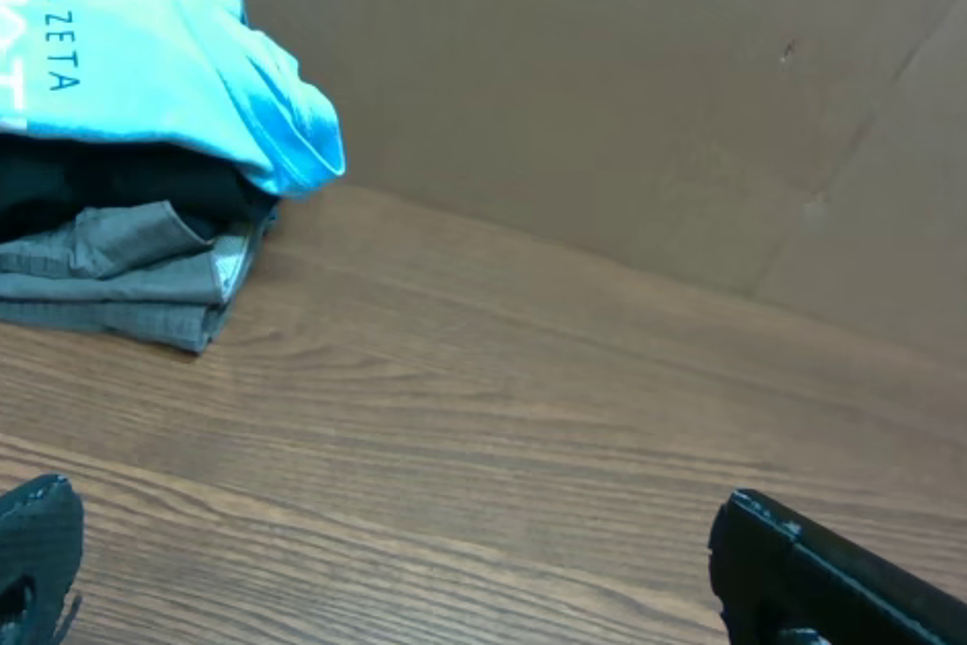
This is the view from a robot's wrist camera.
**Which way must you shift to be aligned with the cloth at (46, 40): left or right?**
The answer is left.

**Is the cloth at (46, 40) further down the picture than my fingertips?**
No.

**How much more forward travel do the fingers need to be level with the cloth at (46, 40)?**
That'd be 0.292 meters.

